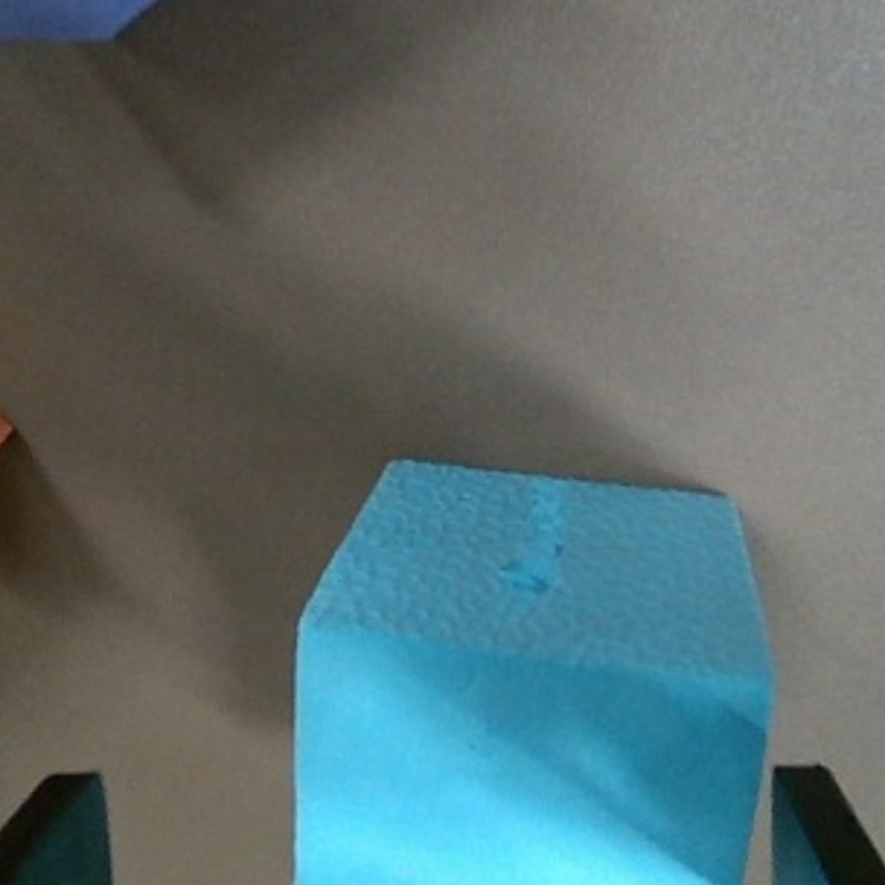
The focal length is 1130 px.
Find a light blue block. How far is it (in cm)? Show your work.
Location: (540, 685)
Edge pixels: (299, 725), (758, 788)
Size in pixels = √((758 - 299)² + (788 - 725)²) = 463 px
Actual size ≈ 5.6 cm
Distance = focal length · actual size / size in pixels = 1130 · 5.6 / 463 = 13.7 cm
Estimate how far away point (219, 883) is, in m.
0.222
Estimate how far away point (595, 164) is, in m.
0.175
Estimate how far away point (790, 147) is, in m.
0.171
